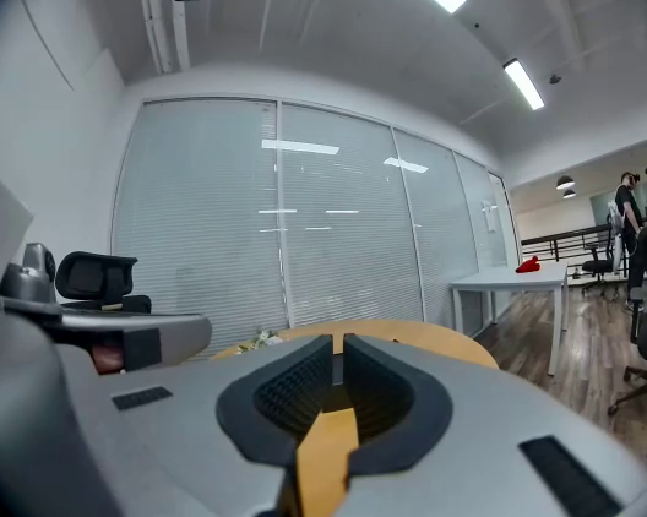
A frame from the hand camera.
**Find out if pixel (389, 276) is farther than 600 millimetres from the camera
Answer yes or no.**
Yes.

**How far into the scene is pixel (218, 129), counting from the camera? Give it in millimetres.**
That's 980 millimetres.

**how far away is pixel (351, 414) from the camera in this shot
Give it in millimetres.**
I'd estimate 322 millimetres.

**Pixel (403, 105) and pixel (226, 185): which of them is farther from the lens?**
I'd go with pixel (403, 105).

